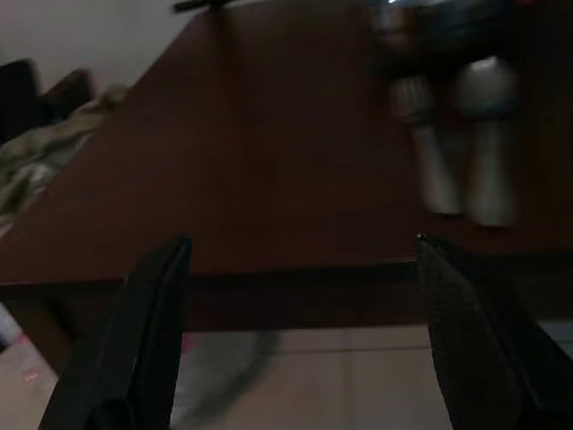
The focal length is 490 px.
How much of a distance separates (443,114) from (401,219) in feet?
0.407

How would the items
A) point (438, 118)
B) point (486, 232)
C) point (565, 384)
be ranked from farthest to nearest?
point (438, 118), point (486, 232), point (565, 384)

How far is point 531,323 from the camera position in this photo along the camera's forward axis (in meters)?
0.083

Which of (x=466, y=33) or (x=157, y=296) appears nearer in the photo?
(x=157, y=296)

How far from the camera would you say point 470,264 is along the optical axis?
9.3cm

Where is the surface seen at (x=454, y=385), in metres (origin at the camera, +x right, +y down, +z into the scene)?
(0.030, 0.031, 0.093)

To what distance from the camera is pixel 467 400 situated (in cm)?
8.7

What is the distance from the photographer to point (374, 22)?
45.5cm

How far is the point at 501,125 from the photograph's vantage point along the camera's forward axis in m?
0.342

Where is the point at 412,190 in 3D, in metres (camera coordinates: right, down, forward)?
(0.077, -0.016, 0.311)

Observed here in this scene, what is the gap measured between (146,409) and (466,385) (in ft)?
0.174

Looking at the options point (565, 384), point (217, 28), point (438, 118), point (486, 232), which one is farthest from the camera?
point (217, 28)

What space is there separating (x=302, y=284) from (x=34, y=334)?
225mm

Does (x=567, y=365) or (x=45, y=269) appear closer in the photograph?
(x=567, y=365)

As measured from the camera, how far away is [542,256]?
25.5cm

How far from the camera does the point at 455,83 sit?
410mm

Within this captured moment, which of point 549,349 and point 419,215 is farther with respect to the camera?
point 419,215

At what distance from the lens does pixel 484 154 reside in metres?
0.317

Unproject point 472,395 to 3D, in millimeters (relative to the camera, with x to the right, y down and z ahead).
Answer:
(31, 30, 86)

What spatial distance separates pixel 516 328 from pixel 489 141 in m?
0.275

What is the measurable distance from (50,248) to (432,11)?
0.354 metres

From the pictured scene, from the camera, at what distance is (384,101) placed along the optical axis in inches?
16.21

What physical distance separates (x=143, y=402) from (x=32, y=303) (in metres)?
0.316
